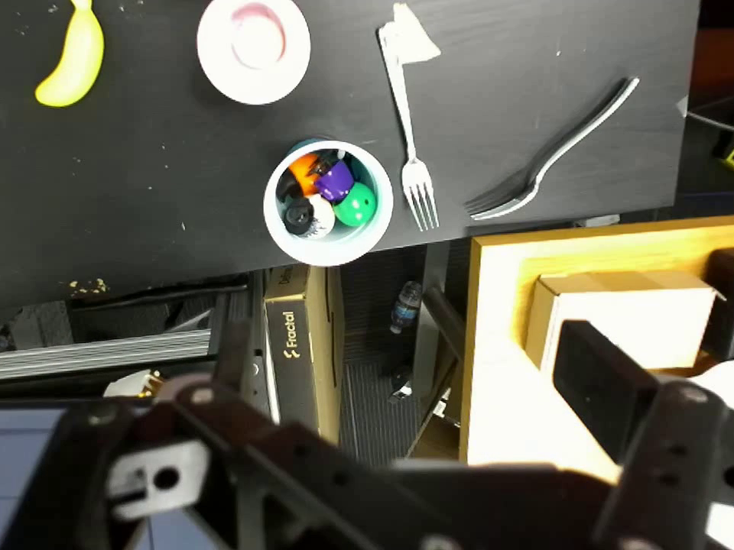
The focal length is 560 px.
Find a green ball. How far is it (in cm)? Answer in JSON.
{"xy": [355, 208], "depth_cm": 43.3}
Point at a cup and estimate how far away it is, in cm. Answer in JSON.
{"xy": [349, 243], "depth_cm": 44.6}
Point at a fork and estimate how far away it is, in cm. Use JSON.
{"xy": [417, 180], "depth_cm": 54.1}
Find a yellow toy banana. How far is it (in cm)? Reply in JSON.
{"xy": [66, 85], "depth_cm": 46.2}
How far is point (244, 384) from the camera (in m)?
0.129
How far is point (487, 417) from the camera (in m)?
0.649
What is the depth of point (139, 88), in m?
0.492
